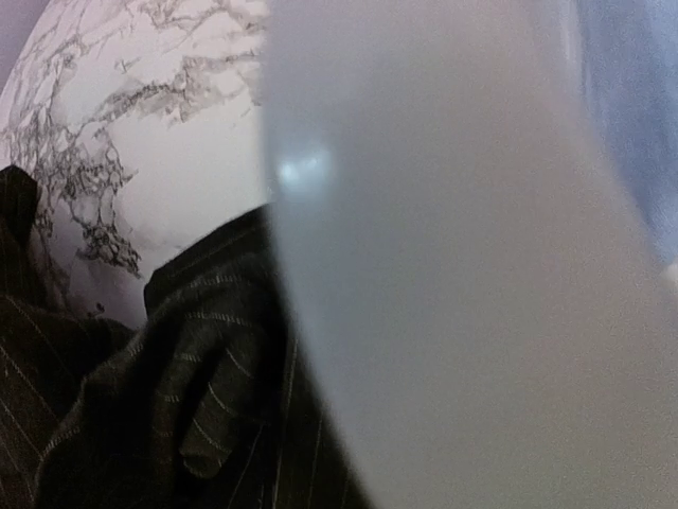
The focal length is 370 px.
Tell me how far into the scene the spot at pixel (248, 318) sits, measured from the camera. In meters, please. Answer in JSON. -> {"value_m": 0.089}
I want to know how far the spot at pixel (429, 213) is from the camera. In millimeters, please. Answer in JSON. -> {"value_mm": 116}
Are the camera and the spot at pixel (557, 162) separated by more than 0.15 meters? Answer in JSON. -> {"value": false}
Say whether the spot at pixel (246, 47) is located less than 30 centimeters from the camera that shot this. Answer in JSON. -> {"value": true}
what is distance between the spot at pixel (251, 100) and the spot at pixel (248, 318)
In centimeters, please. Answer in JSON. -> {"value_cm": 10.6}
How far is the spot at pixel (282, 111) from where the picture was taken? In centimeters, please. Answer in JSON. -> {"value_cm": 14.4}
